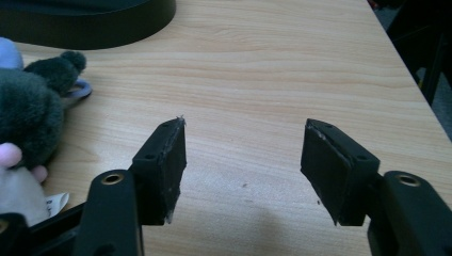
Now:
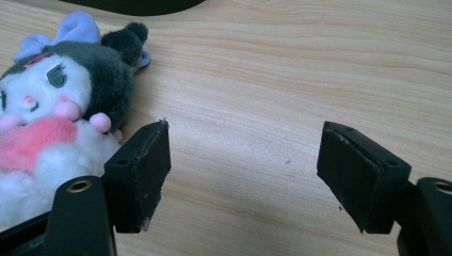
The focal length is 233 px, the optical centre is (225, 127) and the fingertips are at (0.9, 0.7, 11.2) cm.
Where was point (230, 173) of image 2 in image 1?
[180, 205]
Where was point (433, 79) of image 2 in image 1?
[378, 92]
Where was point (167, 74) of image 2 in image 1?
[110, 103]
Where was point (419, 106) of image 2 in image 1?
[370, 116]
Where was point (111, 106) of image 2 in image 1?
[25, 135]
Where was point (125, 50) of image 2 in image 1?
[53, 77]
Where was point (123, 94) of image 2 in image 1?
[43, 121]
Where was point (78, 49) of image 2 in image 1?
out of view
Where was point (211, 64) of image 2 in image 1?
[159, 91]
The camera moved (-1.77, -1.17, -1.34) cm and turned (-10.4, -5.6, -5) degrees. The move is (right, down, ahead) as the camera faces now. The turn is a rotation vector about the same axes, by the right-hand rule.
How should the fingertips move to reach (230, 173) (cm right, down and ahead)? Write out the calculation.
Same point in image 1: (180, 205)
Lens distortion: small
Corrected for the turn = (180, 205) rotated by (10.4, 5.6, 5) degrees = (200, 156)
Disparity in x = 200 − 230 = -30 px
Pixels from centre = 200 − 225 = -25 px
Depth = (focal length × move right − pixels from centre × move ahead) / disparity = (233 × (-1.77) − (-25) × (-1.34)) / (-30) = (-412.41 − 33.5) / (-30) = -445.91 / (-30) = 14.9 cm
Right of the camera = (x − centre x) × depth / focal length = (230 − 225) × 14.9 / 233 = 0.3 cm
Down from the camera = (y − centre y) × depth / focal length = (173 − 127) × 14.9 / 233 = 2.9 cm
From the fingertips = (right, down, depth) − fingertips = (0.3, 2.9, 14.9) − (0.9, 0.7, 11.2) = (-0.6, 2.2, 3.7) cm
Between the fingers? no
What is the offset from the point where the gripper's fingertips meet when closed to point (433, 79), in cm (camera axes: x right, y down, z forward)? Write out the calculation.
Same point in image 1: (378, 92)
Lens distortion: small
Corrected for the turn = (378, 92) rotated by (10.4, 5.6, 5) degrees = (425, 59)
Disparity in y = 59 − 79 = -20 px
Pixels from centre = 59 − 127 = -68 px
Depth = (focal length × move down − pixels from centre × move ahead) / disparity = (233 × (-1.17) − (-68) × (-1.34)) / (-20) = (-272.61 − 91.12) / (-20) = -363.73 / (-20) = 18.2 cm
Right of the camera ≈ 16.4 cm
Down from the camera ≈ -3.8 cm
From the fingertips = (right, down, depth) − fingertips = (16.4, -3.8, 18.2) − (0.9, 0.7, 11.2) = (15.5, -4.5, 7.0) cm
Between the fingers? no
